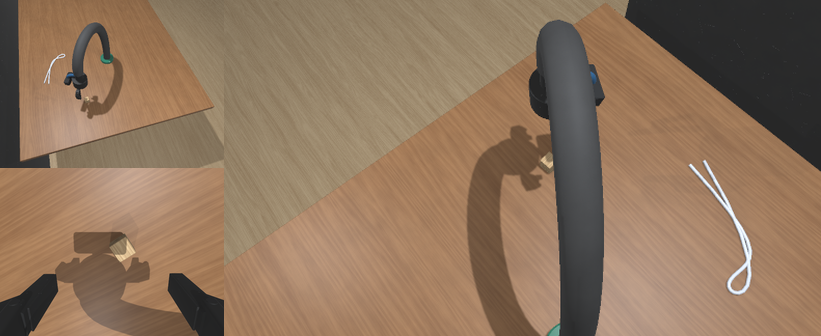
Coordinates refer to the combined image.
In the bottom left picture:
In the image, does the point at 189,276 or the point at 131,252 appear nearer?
the point at 131,252

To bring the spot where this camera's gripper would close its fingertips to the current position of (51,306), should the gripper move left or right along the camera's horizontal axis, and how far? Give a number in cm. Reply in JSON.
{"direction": "left", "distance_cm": 10.6}

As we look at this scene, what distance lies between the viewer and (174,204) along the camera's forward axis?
0.218m

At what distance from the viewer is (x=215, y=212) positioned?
220mm

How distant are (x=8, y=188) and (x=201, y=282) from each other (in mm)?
322

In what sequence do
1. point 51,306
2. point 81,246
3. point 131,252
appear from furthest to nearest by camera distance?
point 51,306, point 81,246, point 131,252

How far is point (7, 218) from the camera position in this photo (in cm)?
22.9

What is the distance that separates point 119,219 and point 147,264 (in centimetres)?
8.3

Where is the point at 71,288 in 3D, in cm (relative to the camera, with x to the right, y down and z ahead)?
(-6.8, 6.2, 25.9)

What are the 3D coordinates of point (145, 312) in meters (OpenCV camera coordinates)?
(0.059, 0.105, 0.269)

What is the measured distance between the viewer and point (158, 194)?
0.215 m

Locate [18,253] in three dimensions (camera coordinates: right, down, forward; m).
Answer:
(-0.146, 0.002, 0.243)

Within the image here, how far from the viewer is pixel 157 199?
0.712 feet

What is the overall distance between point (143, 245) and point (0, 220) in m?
0.217

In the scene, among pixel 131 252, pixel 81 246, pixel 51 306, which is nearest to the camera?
pixel 131 252

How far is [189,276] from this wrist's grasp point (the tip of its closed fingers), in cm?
18.9

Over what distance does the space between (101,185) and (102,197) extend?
0.67 inches

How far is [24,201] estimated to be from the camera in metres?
0.222

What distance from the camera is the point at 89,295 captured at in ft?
0.859

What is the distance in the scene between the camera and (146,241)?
23.4 cm

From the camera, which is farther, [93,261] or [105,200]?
[93,261]

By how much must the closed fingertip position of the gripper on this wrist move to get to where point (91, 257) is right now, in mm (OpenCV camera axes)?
(-33, -12, 135)

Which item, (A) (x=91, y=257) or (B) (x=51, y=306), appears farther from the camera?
(B) (x=51, y=306)

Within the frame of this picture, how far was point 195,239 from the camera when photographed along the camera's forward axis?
23.2 centimetres

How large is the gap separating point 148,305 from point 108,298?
69mm

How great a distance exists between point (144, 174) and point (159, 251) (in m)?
0.111
